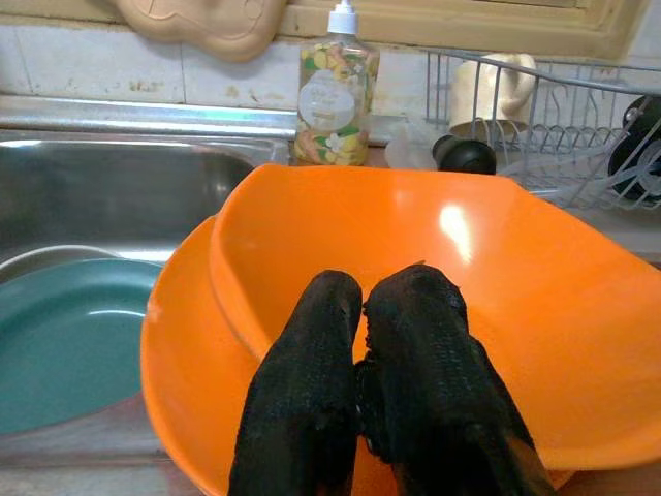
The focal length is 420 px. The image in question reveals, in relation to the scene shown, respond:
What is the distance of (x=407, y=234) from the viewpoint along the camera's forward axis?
0.818 ft

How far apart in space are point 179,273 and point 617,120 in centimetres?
62.5

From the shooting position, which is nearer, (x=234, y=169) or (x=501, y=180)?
(x=501, y=180)

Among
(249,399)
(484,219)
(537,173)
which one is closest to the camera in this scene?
(249,399)

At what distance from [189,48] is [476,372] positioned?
54.9 cm

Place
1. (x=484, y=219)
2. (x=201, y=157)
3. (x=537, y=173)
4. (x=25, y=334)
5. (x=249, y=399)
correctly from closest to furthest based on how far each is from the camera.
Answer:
(x=249, y=399), (x=484, y=219), (x=25, y=334), (x=537, y=173), (x=201, y=157)

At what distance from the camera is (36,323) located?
35.6 centimetres

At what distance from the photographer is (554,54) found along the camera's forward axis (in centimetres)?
54.9

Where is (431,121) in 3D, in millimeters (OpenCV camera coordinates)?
(129, -155, 524)

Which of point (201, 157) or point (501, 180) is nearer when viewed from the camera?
point (501, 180)

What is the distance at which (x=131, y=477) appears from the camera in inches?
5.70

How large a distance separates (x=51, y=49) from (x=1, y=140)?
0.130 metres

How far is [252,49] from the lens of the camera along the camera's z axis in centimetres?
49.9

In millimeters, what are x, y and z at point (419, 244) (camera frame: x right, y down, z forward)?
(54, 0, 248)

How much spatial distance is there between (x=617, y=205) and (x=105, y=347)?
1.510 ft

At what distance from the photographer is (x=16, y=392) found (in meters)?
0.311

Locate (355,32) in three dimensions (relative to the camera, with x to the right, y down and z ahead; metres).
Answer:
(0.026, -0.210, 0.409)

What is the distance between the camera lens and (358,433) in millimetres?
69

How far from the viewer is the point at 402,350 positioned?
0.226 ft

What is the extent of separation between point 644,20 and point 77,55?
0.718 metres

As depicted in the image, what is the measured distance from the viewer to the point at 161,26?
18.81 inches

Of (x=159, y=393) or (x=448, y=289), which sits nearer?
(x=448, y=289)

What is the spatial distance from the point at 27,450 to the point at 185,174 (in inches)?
14.38
